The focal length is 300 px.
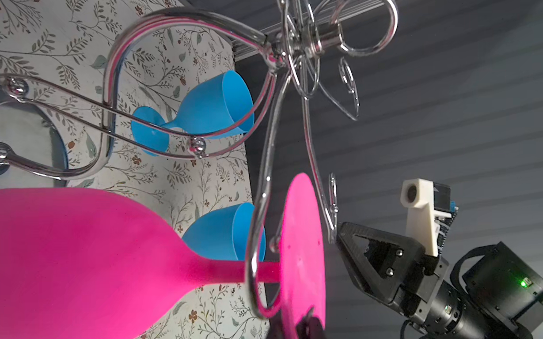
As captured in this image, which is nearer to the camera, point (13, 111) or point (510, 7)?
point (13, 111)

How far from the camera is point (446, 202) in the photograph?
1.096 ft

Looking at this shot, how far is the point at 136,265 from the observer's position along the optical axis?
0.404 feet

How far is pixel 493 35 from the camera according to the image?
61.5cm

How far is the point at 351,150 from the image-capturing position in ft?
2.392

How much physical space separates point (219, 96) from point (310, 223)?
0.997ft

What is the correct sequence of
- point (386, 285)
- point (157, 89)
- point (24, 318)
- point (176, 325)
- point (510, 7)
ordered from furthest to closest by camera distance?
point (510, 7) → point (157, 89) → point (176, 325) → point (386, 285) → point (24, 318)

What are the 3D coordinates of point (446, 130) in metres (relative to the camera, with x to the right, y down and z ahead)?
(0.399, -0.083, 0.641)

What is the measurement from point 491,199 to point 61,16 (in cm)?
79.6

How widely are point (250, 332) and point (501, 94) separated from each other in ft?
2.358

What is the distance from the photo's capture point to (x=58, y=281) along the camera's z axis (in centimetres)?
11.7

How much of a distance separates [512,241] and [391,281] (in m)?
0.475

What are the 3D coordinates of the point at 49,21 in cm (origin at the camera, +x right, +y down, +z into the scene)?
(-26.6, -16.8, 38.0)

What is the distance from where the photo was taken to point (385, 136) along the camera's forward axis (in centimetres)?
69.7

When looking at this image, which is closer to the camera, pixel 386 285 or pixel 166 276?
pixel 166 276

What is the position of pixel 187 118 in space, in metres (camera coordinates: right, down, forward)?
(-0.116, -0.068, 0.427)

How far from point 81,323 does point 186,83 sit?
53.6 cm

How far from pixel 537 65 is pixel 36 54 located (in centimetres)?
85.9

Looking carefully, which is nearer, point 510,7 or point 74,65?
point 74,65

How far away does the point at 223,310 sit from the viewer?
0.572 metres

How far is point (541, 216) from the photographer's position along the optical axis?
557 mm

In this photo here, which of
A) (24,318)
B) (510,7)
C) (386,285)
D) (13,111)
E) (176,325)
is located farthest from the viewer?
(510,7)

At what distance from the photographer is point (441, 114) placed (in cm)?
64.8
